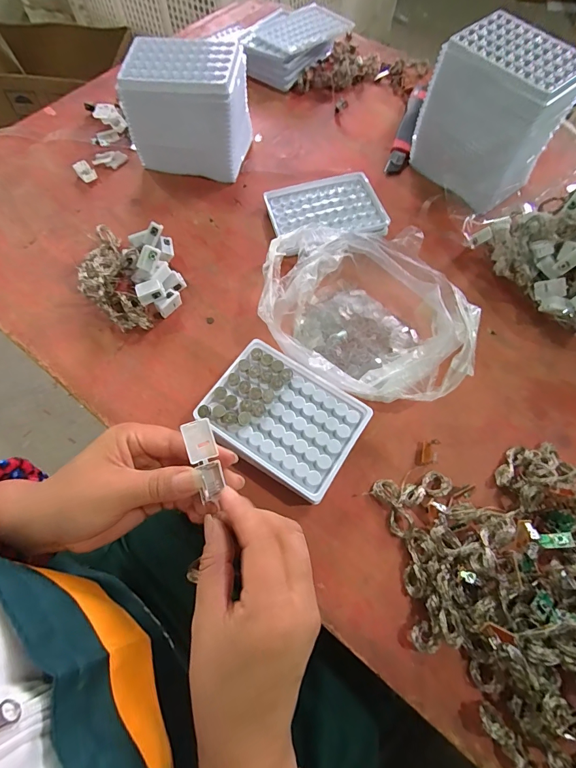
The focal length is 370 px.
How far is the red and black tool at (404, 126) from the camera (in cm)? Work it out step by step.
Edge pixels: (422, 86), (392, 175)
Actual span across the view ≈ 13.0 cm
Apparent span = √((422 − 392)² + (175 − 86)²) = 94 px
Distance from the camera = focal length × actual span ÷ apparent span = 370 × 13.0 ÷ 94 = 51.2 cm
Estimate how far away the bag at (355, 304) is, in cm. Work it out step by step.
Edge pixels: (257, 311), (480, 311)
Actual span across the view ≈ 22.0 cm
Apparent span = 480 − 257 = 223 px
Distance from the camera = focal length × actual span ÷ apparent span = 370 × 22.0 ÷ 223 = 36.5 cm
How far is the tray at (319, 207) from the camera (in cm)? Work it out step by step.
Edge pixels: (265, 205), (382, 204)
Actual span across the view ≈ 14.1 cm
Apparent span = √((382 − 265)² + (205 − 204)²) = 117 px
Distance from the camera = focal length × actual span ÷ apparent span = 370 × 14.1 ÷ 117 = 44.6 cm
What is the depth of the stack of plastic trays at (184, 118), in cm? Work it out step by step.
Edge pixels: (185, 38), (185, 176)
Actual span across the view ≈ 16.9 cm
Apparent span = 176 − 38 = 138 px
Distance from the camera = focal length × actual span ÷ apparent span = 370 × 16.9 ÷ 138 = 45.3 cm
